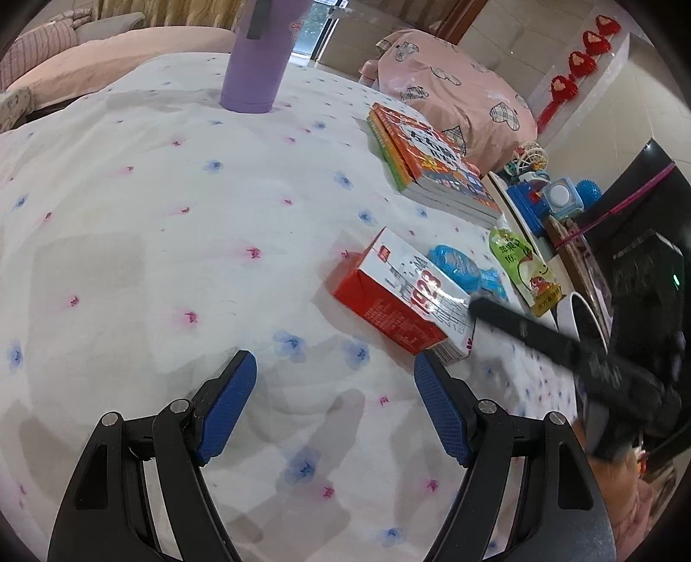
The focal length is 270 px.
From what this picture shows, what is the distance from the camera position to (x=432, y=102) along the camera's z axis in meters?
1.02

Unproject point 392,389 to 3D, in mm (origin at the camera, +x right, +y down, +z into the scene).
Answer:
(33, 60, 139)

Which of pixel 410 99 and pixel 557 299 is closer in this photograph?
pixel 557 299

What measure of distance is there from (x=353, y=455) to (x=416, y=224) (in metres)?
0.19

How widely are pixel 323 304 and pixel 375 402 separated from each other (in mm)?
62

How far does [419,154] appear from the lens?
0.846ft

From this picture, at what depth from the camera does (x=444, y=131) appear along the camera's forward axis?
3.661ft

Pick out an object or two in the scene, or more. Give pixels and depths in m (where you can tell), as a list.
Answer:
- green juice pouch [524,268]: 0.257 m
- purple tumbler [255,56]
- pink-covered seat [454,90]: 1.095 m
- blue wrapper [462,269]: 0.196 m
- flowered tablecloth [151,225]: 0.129 m

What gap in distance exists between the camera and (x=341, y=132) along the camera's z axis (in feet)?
0.89

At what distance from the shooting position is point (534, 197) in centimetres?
94.8

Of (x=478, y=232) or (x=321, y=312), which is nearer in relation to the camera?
(x=321, y=312)

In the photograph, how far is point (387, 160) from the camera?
0.27 metres

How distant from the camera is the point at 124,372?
0.09 m

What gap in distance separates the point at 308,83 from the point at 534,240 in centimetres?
111.3

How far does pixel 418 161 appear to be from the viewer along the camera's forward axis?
243 mm

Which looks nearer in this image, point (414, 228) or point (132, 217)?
point (132, 217)

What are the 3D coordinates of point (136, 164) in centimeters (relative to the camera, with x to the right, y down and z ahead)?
(-14.8, -8.9, 14.4)

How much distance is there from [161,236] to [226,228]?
0.04 metres
